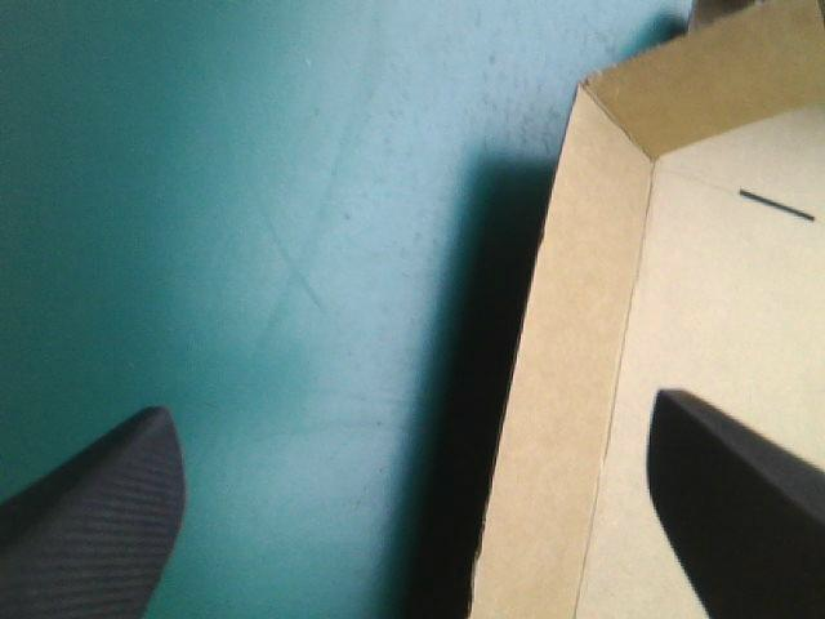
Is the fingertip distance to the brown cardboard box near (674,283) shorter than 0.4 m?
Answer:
Yes.
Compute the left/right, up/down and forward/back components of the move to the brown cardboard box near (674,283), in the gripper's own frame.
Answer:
Right 0.145 m; down 0.053 m; forward 0.220 m.
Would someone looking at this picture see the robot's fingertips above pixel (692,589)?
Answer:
Yes.
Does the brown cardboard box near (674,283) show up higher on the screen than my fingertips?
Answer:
Yes.
